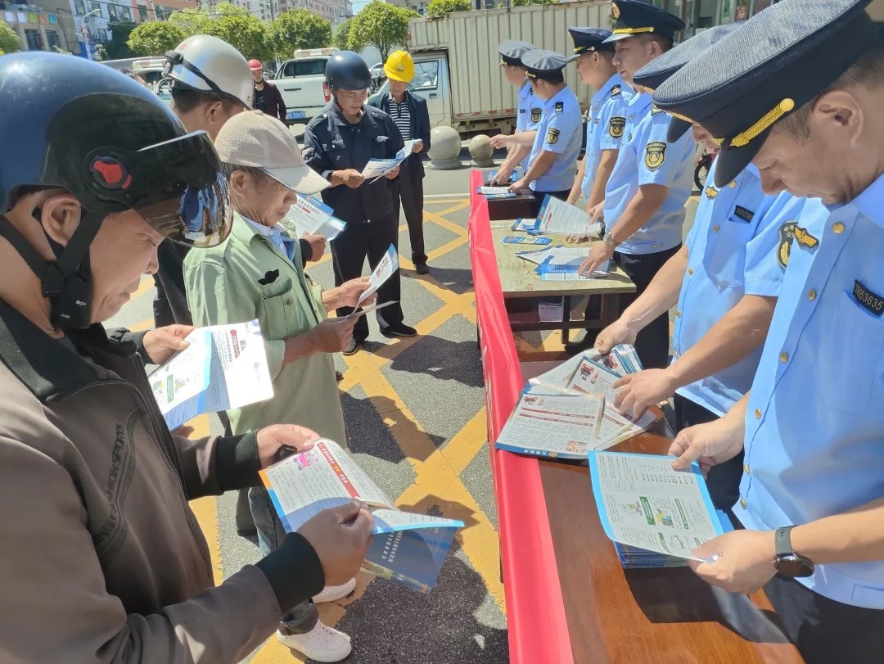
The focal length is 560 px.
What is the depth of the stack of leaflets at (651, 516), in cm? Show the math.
Endpoints: (598, 514), (727, 515)
Real size ~ 32.2 cm
Apparent size = sqrt((727 - 598)**2 + (515 - 514)**2) = 129 px
Distance from the camera = focal length * real size / apparent size = 560 * 32.2 / 129 = 139.8 cm
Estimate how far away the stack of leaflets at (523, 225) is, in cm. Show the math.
Endpoints: (510, 226), (537, 227)
Real size ~ 19.5 cm
Apparent size = sqrt((537 - 510)**2 + (227 - 226)**2) = 27 px
Distance from the camera = focal length * real size / apparent size = 560 * 19.5 / 27 = 404.4 cm
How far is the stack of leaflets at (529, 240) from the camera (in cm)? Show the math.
Endpoints: (502, 240), (551, 240)
Real size ~ 33.5 cm
Apparent size = 551 - 502 = 49 px
Distance from the camera = focal length * real size / apparent size = 560 * 33.5 / 49 = 382.9 cm
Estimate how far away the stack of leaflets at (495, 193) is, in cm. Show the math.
Endpoints: (477, 193), (516, 193)
Real size ~ 34.4 cm
Apparent size = 516 - 477 = 39 px
Distance from the camera = focal length * real size / apparent size = 560 * 34.4 / 39 = 493.9 cm
